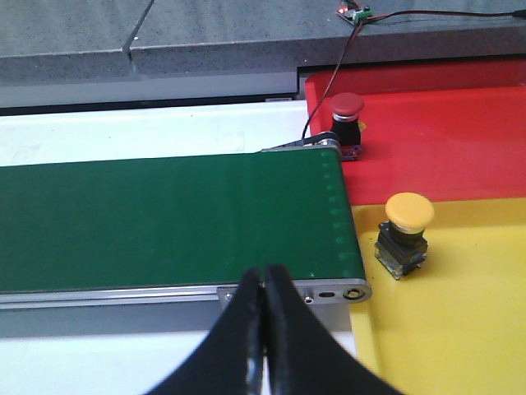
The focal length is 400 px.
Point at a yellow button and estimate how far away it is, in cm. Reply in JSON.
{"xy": [409, 210], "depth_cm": 32.7}
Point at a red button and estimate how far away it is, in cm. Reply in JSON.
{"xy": [346, 104], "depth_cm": 43.8}
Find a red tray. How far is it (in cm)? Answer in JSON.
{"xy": [445, 135], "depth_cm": 50.6}
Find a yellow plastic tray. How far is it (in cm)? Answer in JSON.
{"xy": [442, 329], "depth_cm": 33.2}
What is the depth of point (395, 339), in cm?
33.1
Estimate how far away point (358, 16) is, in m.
0.520
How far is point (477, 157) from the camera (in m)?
0.473
